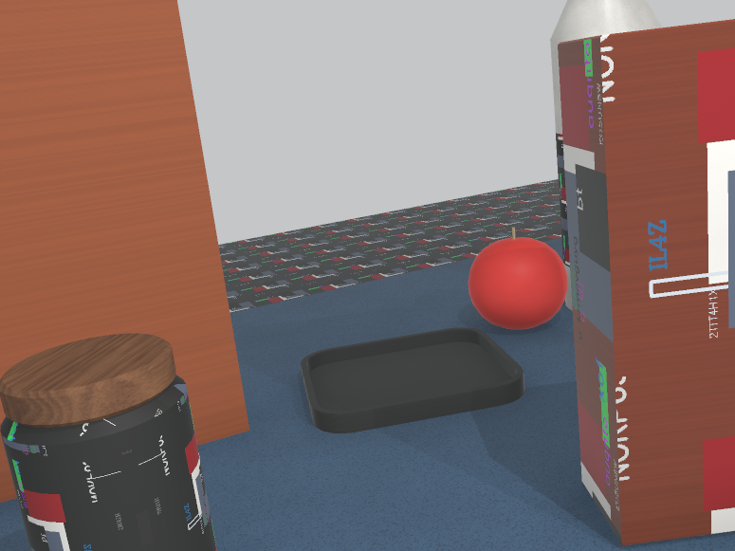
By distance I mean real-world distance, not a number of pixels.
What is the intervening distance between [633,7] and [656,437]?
1.295 ft

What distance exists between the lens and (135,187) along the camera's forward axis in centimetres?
46.6

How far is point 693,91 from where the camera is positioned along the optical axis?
0.30 meters

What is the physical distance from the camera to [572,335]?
0.63 meters

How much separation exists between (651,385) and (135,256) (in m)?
0.30

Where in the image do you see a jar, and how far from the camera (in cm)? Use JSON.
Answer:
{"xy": [105, 452], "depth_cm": 29.7}

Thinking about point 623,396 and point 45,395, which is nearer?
point 45,395

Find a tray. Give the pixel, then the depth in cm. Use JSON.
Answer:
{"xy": [408, 378], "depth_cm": 57.1}

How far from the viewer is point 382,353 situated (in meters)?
0.63

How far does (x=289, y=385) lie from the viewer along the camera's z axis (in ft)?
1.95

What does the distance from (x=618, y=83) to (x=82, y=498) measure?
0.857 ft

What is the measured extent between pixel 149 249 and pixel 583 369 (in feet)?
0.87

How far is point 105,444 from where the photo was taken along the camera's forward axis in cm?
29.7

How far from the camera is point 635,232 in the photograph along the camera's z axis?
1.035 ft

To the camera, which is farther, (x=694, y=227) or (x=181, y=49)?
(x=181, y=49)

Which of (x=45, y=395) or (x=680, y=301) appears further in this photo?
(x=680, y=301)

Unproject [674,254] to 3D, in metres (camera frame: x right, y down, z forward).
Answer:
(0.126, -0.009, 0.318)

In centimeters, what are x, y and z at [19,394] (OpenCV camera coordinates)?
(-13.2, 4.5, 29.7)

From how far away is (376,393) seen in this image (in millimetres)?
552
